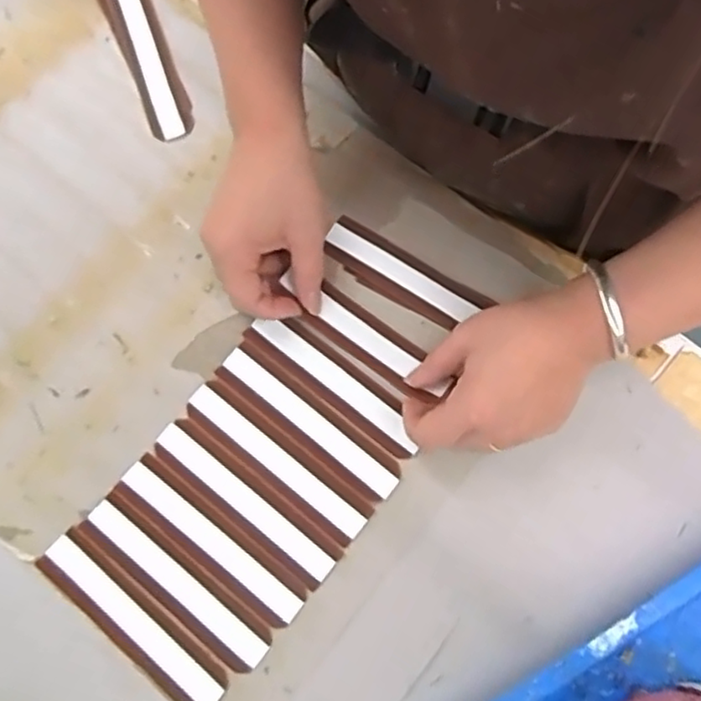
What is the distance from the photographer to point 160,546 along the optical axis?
44.2 cm

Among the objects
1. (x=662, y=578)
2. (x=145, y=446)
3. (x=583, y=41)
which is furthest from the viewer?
(x=145, y=446)

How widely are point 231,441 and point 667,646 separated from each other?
30.1 centimetres

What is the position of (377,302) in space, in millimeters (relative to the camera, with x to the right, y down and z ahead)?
(19, -34, 465)

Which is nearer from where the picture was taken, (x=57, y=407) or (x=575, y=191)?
(x=575, y=191)

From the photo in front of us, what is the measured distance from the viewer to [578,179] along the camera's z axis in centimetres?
37.6

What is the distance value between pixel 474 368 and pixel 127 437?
233 mm

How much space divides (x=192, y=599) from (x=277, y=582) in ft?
0.177

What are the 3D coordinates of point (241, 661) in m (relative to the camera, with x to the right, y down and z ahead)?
(-0.065, 0.187, 0.416)

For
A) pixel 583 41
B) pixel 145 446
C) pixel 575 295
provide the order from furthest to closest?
pixel 145 446, pixel 575 295, pixel 583 41

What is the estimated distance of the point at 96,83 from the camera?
0.519 meters

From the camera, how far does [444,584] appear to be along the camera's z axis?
16.47 inches

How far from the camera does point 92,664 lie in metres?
0.432

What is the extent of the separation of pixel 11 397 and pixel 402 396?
25.9 centimetres

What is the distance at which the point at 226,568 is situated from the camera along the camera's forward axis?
0.435 meters

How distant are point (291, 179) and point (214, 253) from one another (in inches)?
2.54

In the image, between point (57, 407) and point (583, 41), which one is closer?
point (583, 41)

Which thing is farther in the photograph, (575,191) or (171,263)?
(171,263)

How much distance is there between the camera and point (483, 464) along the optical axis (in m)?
0.436

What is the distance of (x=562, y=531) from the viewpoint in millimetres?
421

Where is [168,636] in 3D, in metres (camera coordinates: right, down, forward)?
(-0.111, 0.176, 0.427)

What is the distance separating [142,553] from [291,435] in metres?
0.117

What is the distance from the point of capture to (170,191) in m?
0.495
